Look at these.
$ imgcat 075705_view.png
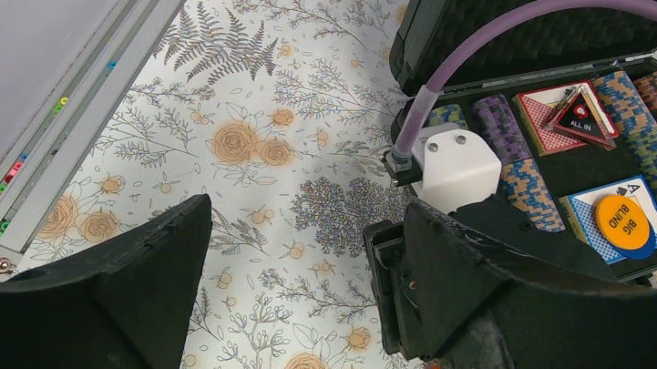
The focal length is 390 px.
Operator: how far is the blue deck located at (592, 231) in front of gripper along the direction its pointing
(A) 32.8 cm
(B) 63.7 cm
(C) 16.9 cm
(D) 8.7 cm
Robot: D
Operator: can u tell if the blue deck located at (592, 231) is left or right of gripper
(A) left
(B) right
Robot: B
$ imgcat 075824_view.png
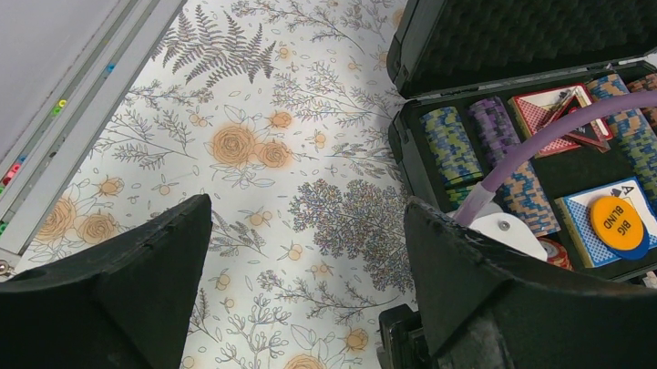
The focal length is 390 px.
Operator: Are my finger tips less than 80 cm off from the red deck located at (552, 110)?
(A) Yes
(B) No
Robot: A
